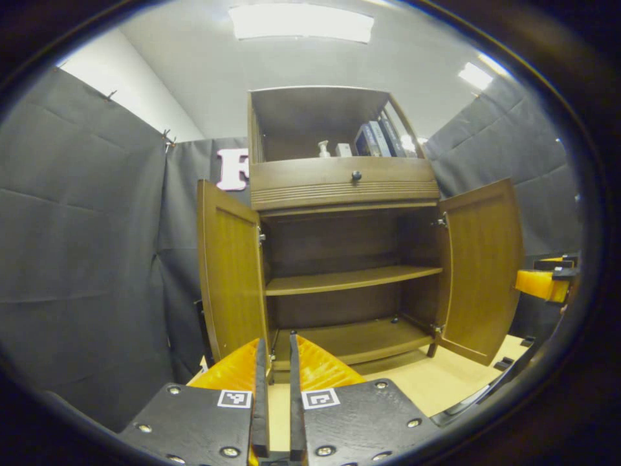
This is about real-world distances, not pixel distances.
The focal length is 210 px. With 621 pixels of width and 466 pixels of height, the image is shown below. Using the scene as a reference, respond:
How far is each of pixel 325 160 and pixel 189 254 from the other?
0.927 m

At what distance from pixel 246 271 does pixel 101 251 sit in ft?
2.409

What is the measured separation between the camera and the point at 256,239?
1.744ft

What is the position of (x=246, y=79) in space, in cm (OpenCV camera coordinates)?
(-57.1, -187.4, 155.5)

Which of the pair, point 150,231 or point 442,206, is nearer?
point 442,206

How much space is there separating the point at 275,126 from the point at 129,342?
140.3 cm

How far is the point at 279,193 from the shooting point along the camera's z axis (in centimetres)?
56.9

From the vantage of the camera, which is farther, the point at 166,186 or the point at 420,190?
the point at 166,186

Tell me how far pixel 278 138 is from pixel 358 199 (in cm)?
67.5

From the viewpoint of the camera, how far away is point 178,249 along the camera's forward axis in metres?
0.998

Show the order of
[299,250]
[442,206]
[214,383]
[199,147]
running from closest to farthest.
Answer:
1. [214,383]
2. [442,206]
3. [299,250]
4. [199,147]

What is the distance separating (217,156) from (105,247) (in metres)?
0.954

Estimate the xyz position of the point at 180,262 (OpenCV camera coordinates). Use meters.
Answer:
(-0.722, 0.191, 0.985)

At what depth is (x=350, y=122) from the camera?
936 mm

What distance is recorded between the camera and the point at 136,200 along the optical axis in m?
0.809

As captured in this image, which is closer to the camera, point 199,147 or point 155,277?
point 155,277

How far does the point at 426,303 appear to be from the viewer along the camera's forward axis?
26.67 inches

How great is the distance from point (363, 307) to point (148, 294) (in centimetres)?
107.2

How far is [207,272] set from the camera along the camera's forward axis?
0.253 metres

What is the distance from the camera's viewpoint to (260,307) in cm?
49.6

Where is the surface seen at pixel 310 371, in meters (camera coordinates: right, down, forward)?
(0.004, 0.085, 0.091)

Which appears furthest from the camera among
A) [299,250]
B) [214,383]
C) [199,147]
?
[199,147]

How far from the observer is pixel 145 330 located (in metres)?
0.659
